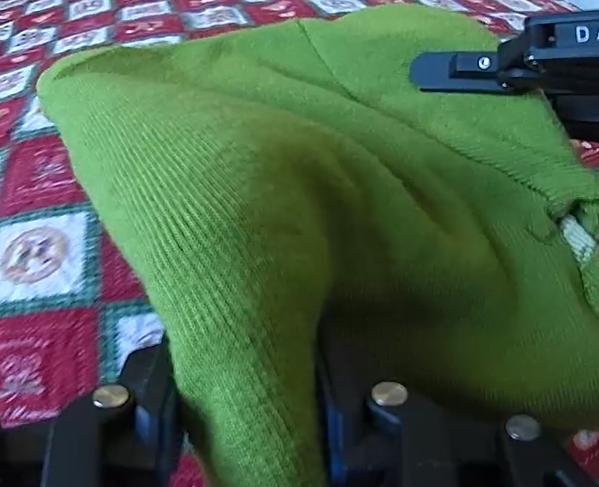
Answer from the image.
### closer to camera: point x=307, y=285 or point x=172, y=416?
point x=172, y=416

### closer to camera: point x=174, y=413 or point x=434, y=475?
point x=434, y=475

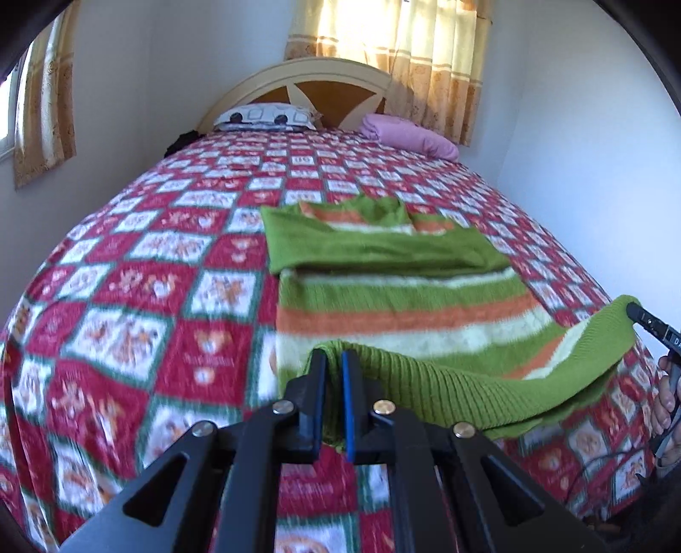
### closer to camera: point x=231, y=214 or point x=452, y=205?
point x=231, y=214

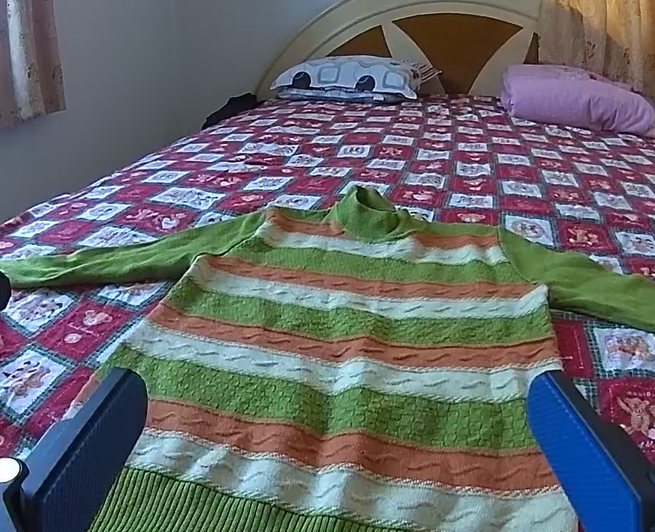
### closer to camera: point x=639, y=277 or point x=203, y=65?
point x=639, y=277

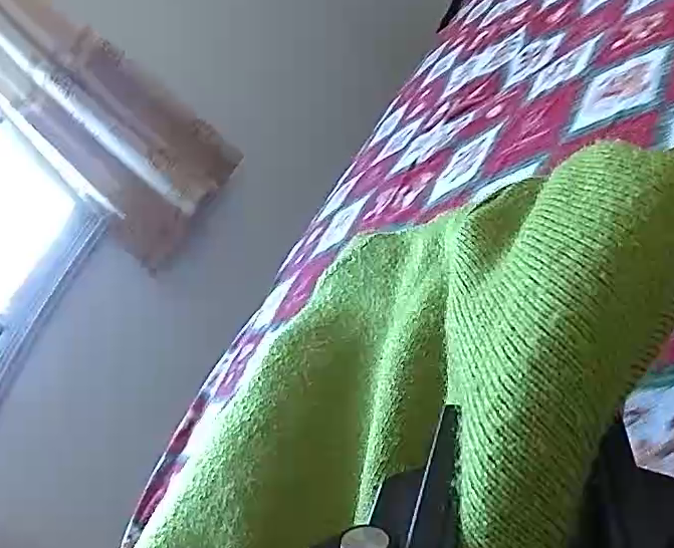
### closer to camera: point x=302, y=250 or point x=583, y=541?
point x=583, y=541

